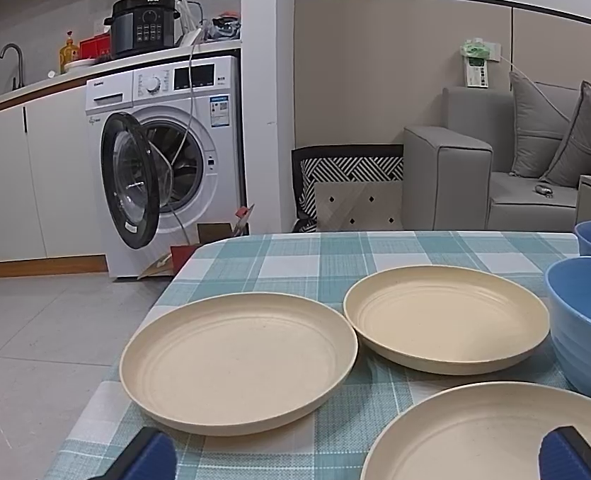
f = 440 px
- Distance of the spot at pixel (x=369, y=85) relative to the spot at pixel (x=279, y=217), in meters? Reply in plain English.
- Best guess: 0.82 meters.
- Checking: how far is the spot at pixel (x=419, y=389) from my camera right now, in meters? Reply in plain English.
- Somewhere near 0.31 meters.
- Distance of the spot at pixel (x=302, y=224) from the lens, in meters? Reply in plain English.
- Roughly 2.06 meters.
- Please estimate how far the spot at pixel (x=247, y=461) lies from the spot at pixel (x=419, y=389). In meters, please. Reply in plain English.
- Roughly 0.15 meters.
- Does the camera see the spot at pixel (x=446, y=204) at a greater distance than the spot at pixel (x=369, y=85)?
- no
